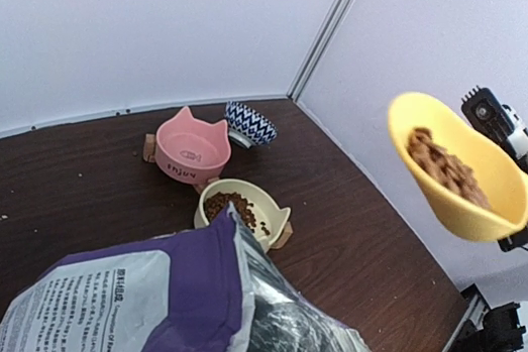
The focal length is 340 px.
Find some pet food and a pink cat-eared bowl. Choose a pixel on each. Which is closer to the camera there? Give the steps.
Pet food: at (442, 165), depth ≈ 13.4 cm
Pink cat-eared bowl: at (193, 147), depth ≈ 58.1 cm
Depths: 13.4 < 58.1
Closer: pet food
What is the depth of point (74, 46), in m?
0.488
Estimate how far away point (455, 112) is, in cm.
58.8
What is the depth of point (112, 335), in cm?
14.3
